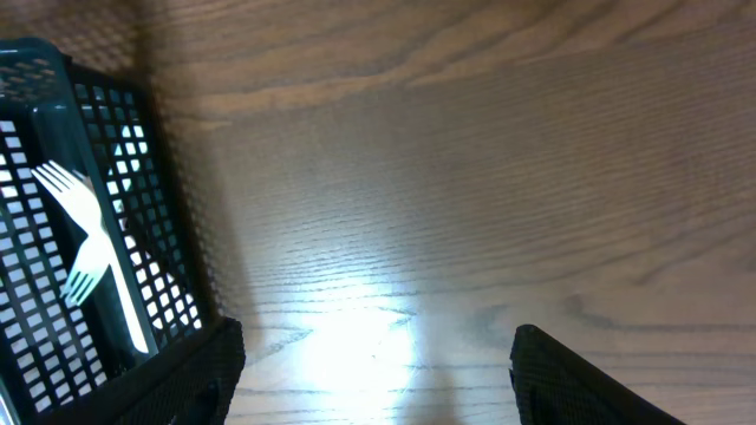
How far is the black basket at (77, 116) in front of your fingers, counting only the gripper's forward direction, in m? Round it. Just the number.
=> 0.15
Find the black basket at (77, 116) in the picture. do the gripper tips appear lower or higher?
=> lower
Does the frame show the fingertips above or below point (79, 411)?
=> above
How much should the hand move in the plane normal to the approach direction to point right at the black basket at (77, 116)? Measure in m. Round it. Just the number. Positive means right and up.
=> -0.17, 0.03
